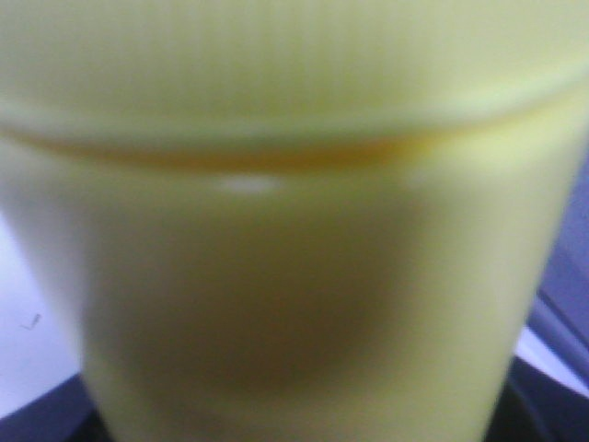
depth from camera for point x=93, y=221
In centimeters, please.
11.5 centimeters
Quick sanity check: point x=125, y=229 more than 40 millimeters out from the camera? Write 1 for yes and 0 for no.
1
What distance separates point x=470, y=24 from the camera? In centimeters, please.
17.9 centimeters
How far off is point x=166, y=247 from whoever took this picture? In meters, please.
0.097 meters
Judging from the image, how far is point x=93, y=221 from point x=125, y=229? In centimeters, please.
1.3 centimeters
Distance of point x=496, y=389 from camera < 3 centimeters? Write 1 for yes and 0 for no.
0
